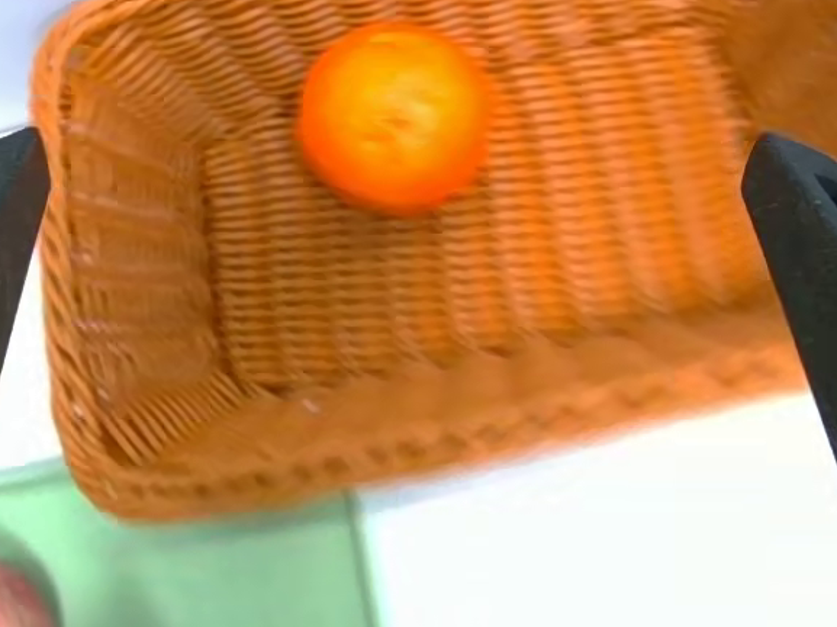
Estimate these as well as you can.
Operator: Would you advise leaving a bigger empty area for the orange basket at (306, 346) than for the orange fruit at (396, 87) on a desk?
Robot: yes
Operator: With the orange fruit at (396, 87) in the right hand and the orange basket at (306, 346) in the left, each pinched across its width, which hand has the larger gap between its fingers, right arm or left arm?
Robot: left arm
